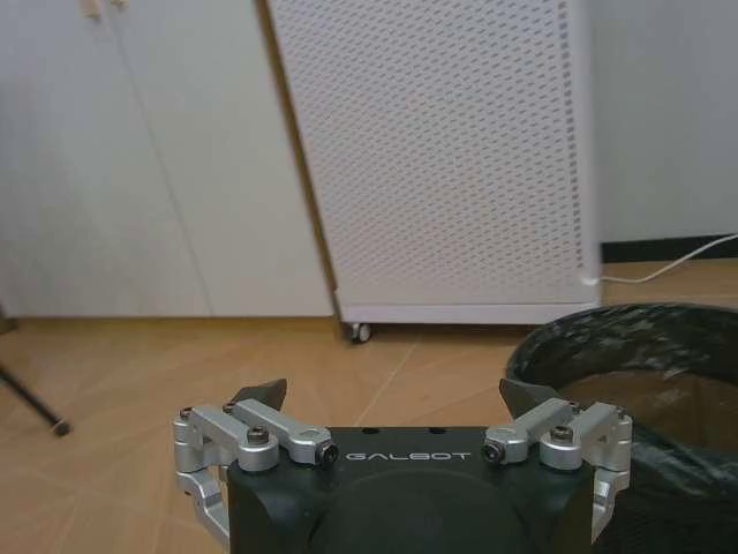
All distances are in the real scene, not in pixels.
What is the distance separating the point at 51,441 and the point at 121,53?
881 millimetres

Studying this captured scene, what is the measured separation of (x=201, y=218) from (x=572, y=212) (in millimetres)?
857

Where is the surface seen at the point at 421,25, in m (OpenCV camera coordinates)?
(0.088, -0.435, 0.765)

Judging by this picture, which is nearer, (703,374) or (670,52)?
(703,374)

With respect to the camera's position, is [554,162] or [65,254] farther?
[65,254]

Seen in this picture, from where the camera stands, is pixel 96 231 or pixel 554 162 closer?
pixel 554 162

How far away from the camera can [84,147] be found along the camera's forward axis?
1.23 m

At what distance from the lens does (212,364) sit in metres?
1.15

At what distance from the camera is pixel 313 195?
3.268 ft

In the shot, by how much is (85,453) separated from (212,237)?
0.55 m

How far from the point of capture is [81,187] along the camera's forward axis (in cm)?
130.1

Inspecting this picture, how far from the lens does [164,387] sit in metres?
1.08

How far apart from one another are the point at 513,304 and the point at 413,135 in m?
0.37

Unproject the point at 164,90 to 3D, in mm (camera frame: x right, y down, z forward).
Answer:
(-474, -444, 1043)

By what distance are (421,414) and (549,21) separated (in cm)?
65.7

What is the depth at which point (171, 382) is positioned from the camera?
3.600 feet

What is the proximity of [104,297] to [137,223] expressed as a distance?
363mm

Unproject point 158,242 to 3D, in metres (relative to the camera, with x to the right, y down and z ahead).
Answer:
(-0.581, -0.110, 1.247)

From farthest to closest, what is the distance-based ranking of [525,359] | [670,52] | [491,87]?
[670,52], [491,87], [525,359]

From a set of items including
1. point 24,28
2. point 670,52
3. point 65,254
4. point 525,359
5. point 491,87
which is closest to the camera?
point 525,359

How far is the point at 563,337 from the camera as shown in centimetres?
43.1

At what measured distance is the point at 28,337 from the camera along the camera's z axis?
1.69 m

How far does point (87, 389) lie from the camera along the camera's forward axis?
115.2 cm
